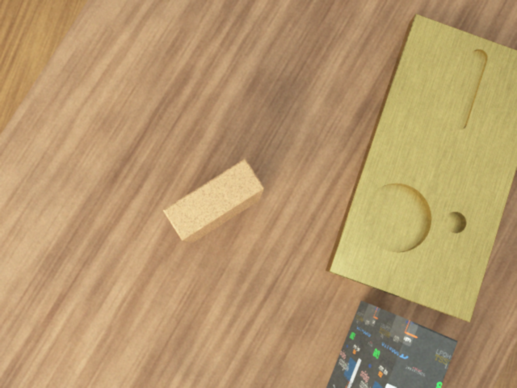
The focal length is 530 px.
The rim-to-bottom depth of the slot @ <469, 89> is 3 millimeters.
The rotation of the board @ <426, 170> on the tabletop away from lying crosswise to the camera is 70°.
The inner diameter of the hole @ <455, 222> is 15 millimeters.
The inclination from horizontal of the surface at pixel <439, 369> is 0°.
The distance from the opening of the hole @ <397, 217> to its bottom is 8 millimeters.
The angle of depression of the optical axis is 84°.
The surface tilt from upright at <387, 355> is 0°.
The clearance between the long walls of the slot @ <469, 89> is 12 millimeters.
